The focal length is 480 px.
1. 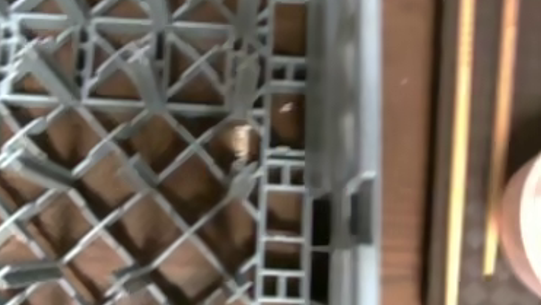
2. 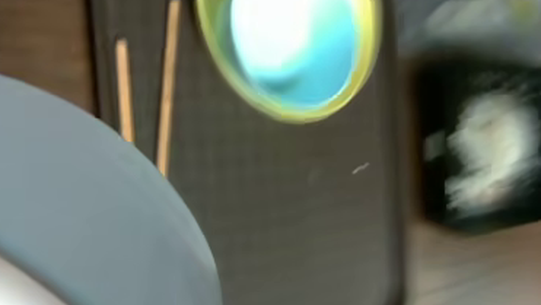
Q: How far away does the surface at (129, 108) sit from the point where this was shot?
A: 12.7 in
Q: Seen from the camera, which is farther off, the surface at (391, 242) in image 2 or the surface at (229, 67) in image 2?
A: the surface at (391, 242) in image 2
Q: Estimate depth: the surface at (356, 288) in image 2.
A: 18.0 in
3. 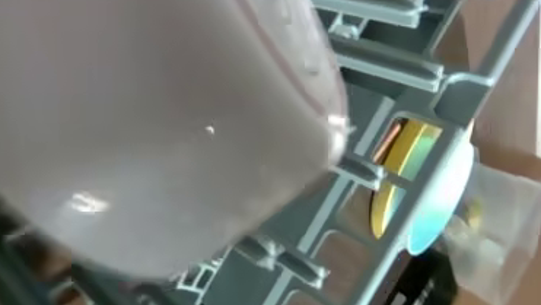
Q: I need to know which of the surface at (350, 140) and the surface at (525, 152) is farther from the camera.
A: the surface at (525, 152)
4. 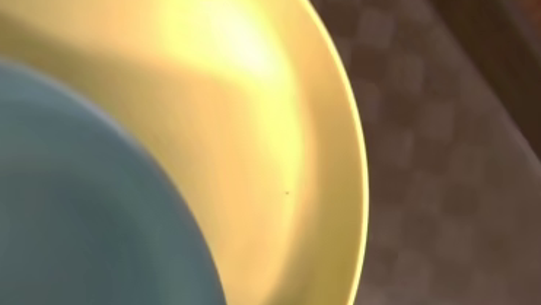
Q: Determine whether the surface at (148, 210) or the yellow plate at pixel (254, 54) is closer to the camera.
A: the surface at (148, 210)
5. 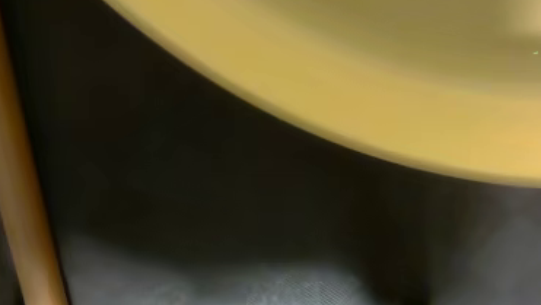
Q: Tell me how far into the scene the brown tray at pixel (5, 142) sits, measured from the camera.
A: 3.0 in
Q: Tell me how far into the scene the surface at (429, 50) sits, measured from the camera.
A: 3.2 in
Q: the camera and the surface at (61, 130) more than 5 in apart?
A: no
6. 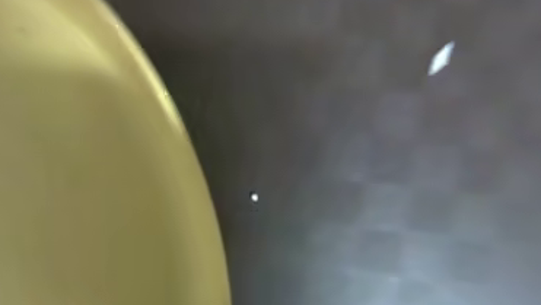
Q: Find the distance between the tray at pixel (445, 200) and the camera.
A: 5.6 in
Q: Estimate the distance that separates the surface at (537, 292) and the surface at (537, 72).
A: 2.5 in
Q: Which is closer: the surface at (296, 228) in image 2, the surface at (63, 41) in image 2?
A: the surface at (63, 41) in image 2
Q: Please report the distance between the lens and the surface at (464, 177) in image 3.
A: 21.0 in
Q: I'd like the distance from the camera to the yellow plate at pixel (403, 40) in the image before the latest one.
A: 3.2 in
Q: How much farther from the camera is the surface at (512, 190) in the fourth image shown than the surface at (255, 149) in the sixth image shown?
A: 1.0 in
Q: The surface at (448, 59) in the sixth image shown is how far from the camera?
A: 5.7 in
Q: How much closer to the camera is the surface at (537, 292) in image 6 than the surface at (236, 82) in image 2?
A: 8.7 in
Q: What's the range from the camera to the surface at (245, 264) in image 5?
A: 3.6 in
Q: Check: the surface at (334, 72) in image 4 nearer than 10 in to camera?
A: yes
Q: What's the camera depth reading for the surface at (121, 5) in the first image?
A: 12.4 in
